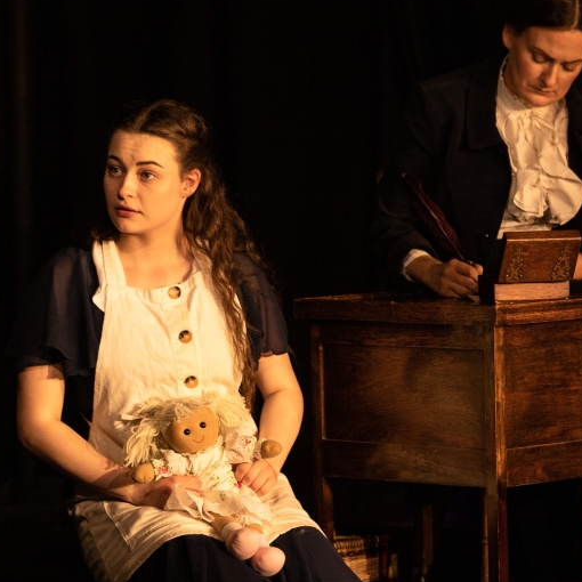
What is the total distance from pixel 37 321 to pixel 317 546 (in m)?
0.83

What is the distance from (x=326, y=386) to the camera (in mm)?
7278

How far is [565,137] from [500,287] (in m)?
1.20

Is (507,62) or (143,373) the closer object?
(143,373)

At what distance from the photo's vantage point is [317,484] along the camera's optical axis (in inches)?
290

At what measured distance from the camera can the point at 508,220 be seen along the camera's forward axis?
7.82 m

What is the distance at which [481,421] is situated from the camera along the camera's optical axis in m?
6.68

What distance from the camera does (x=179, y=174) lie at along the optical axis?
6766 millimetres

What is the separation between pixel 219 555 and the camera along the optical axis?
6.05 metres

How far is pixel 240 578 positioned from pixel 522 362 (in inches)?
41.4

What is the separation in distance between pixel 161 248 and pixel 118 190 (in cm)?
27

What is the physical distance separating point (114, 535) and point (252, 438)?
43cm

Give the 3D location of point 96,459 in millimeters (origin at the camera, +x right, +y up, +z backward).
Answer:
(-429, -371, -6467)

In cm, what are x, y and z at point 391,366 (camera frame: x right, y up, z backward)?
(24, -18, -703)

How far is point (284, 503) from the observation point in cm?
653

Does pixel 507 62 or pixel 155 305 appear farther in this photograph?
pixel 507 62

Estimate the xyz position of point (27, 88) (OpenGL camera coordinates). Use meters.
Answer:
(-0.86, 0.66, -9.56)

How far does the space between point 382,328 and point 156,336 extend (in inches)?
26.5

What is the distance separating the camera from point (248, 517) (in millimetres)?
6192

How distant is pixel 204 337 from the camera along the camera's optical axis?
22.1 feet
